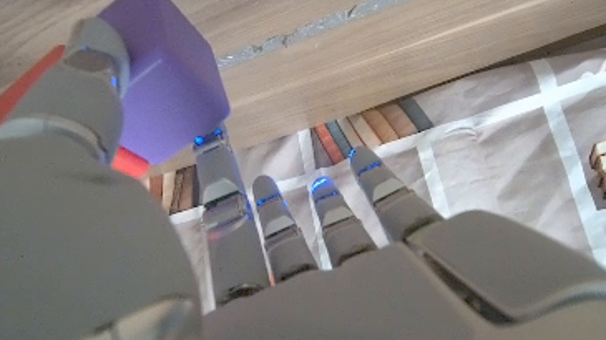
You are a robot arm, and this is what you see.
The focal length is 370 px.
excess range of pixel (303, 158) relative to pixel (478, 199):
4 in.
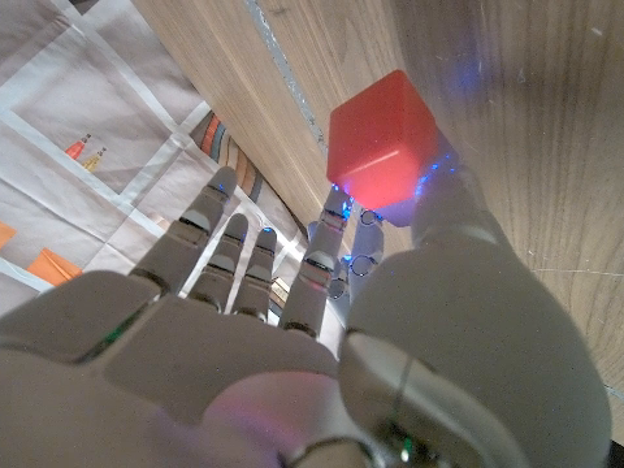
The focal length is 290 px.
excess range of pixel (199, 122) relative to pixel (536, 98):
13 in.
